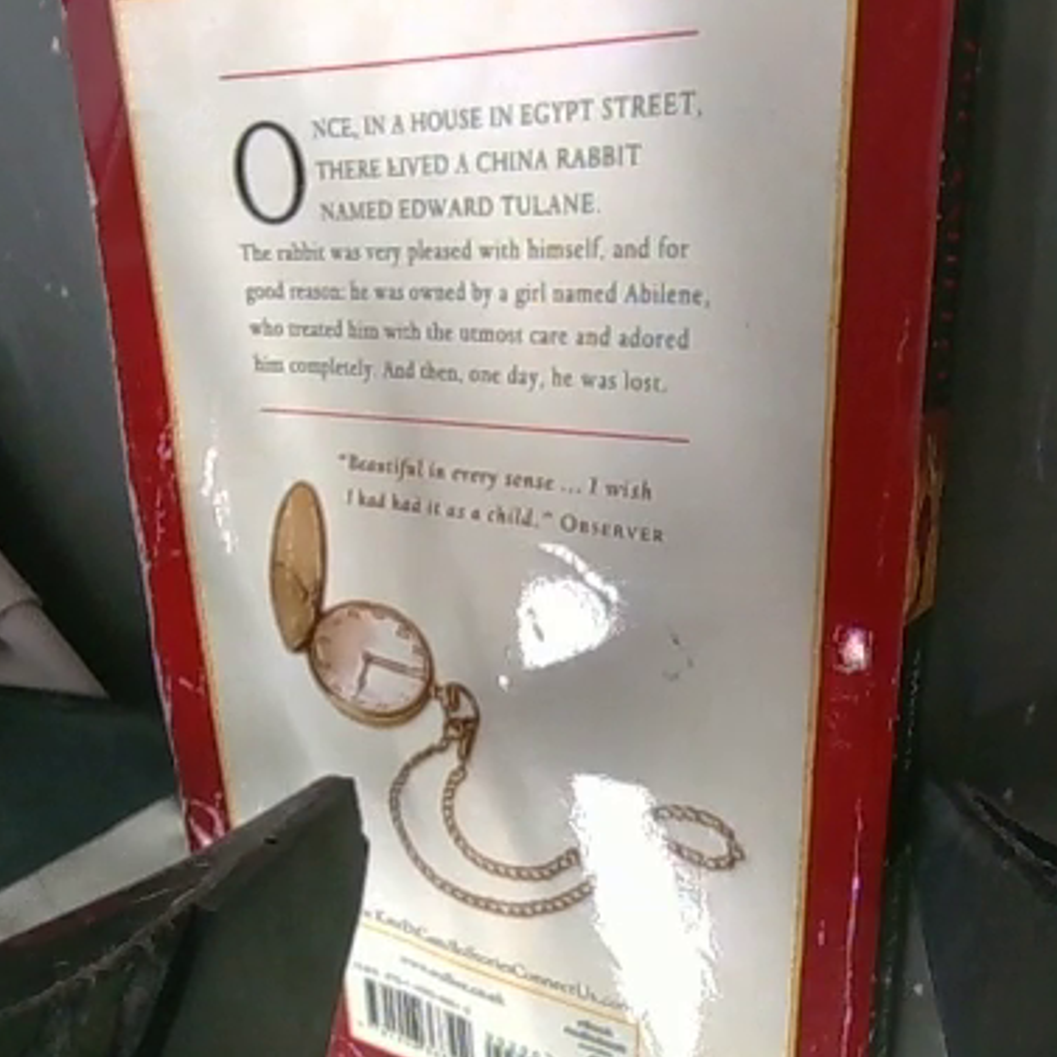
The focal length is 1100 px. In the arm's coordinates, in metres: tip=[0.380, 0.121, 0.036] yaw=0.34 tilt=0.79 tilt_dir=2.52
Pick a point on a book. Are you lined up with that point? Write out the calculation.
Book: pixel (520, 278)
Where the gripper would land, going straight down: (665, 783)
Gap right in the picture ≈ -0.021 m
Gap up in the picture ≈ 0.068 m
Picture right, in the arm's axes = (cos(yaw), sin(yaw)) = (cos(0.34), sin(0.34)) = (0.943, 0.333)
Picture up, in the arm's axes = (-sin(yaw), cos(yaw)) = (-0.333, 0.943)
Move = gap right × picture right + gap up × picture up = -0.021 × (0.943, 0.333) + 0.068 × (-0.333, 0.943) = (-0.042, 0.057) m
Target = tip + move = (0.380, 0.121) + (-0.042, 0.057) = (0.338, 0.178) m
Distance to move = √((-0.042)² + 0.057²) = 0.071 m
Lined up (within 0.02 m)? 0.071 ≥ 0.02, so no
